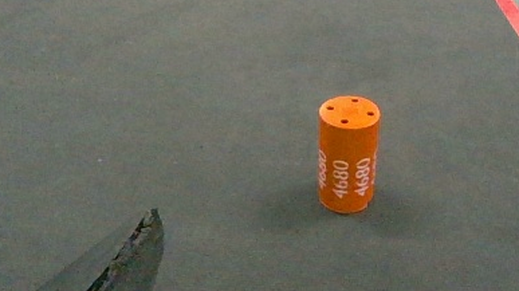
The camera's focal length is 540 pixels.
### Jaw opening for the orange cap?
4.3 cm.

